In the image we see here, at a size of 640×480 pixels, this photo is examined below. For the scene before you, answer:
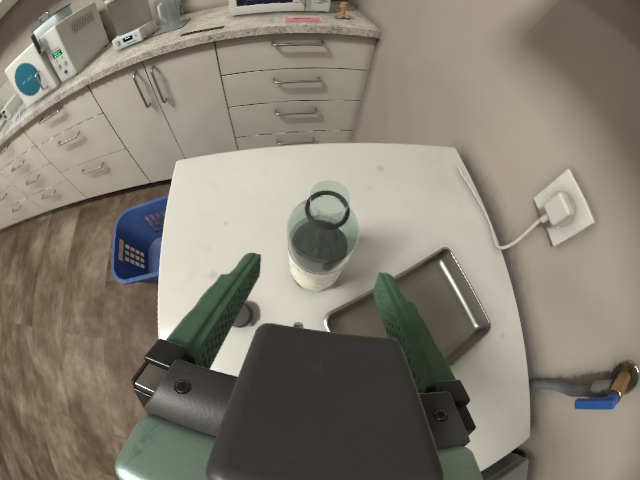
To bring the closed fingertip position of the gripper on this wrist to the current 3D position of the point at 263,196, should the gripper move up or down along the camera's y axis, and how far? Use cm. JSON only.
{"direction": "up", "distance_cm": 8.7}

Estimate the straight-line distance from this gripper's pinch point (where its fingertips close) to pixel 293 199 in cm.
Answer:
20.3

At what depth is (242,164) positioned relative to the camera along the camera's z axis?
1.207ft

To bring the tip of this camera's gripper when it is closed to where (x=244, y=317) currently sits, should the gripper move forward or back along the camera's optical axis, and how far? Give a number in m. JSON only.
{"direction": "forward", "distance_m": 0.096}

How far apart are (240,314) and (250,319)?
14mm

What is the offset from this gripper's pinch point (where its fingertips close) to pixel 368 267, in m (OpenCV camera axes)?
(0.065, 0.012, 0.150)

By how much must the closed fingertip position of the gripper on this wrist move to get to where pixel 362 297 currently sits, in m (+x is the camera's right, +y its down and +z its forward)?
(0.049, 0.042, 0.104)

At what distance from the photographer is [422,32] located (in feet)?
1.451

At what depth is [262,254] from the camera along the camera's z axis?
312 mm

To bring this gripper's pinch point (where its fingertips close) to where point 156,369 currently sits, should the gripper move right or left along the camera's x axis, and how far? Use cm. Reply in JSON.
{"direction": "left", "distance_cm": 4.9}

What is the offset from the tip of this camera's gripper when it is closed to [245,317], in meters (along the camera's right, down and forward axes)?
(-0.085, 0.065, 0.096)

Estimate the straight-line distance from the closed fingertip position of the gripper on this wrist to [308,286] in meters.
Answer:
0.104

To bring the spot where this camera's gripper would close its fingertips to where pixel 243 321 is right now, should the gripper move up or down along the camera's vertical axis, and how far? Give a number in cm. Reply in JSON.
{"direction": "down", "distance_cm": 7.0}

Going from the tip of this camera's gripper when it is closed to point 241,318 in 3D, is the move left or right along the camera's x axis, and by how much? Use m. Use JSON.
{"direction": "left", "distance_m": 0.089}

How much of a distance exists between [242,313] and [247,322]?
12 mm

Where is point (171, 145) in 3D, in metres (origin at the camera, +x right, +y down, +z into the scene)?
(-0.748, -0.476, 1.011)

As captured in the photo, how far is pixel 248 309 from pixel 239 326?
0.075ft

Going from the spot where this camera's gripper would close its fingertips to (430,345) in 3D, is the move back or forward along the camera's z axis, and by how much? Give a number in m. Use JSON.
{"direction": "back", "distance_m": 0.075}

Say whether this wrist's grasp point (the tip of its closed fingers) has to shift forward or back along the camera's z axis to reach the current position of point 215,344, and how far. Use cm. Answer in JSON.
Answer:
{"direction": "back", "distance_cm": 7.8}

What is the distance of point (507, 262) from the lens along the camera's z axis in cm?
35.5
